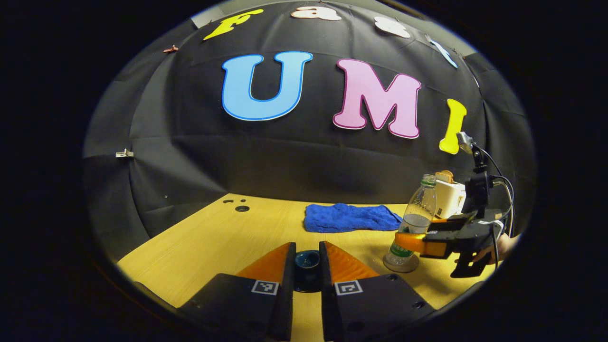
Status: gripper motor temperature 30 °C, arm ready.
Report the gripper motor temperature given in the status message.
30 °C

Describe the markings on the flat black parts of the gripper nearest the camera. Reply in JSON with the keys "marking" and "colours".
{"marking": "square fiducial tags", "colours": ["black", "white"]}

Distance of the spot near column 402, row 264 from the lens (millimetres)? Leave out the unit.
233

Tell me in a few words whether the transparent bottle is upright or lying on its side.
Upright

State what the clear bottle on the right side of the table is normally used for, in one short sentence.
It is normally used for holding a drink.

